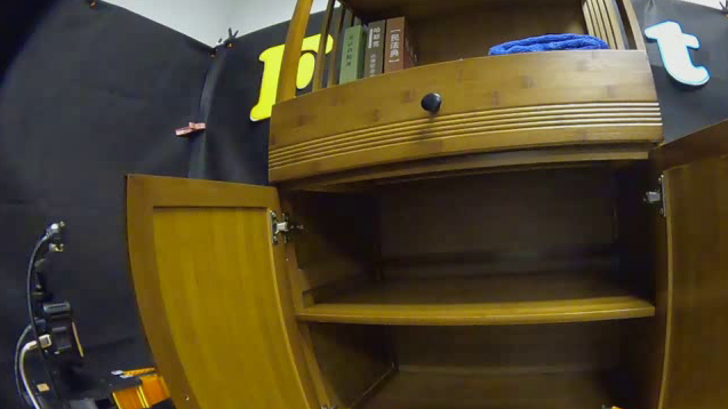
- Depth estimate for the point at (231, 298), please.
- ~17.1 in.
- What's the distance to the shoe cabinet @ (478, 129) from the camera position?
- ~16.1 in.
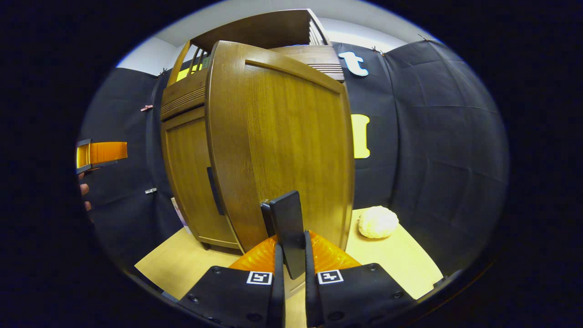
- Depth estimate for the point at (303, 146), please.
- ~5.5 in.
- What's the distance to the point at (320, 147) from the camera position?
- ~6.3 in.
